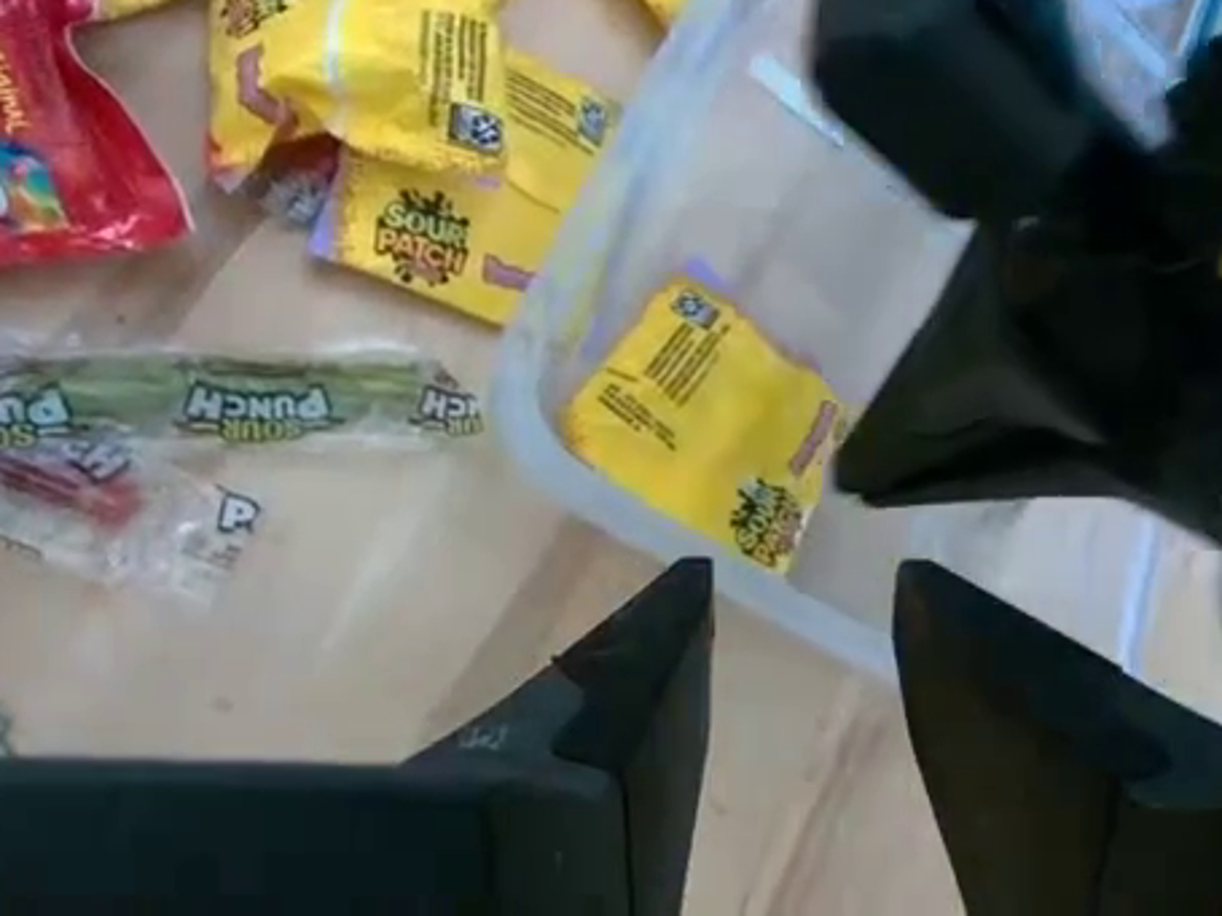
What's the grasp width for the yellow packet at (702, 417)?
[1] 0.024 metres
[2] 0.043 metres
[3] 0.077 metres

[3] 0.077 metres

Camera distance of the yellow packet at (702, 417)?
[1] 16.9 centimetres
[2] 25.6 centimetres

[2] 25.6 centimetres

